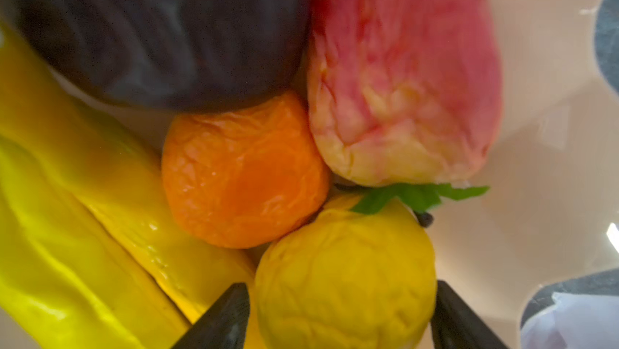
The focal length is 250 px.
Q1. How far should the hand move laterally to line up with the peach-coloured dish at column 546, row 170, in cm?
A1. 7.5 to the right

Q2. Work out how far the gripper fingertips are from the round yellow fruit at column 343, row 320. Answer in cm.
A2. 3.2

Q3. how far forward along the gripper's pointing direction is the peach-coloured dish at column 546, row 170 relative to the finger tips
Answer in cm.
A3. 1.2

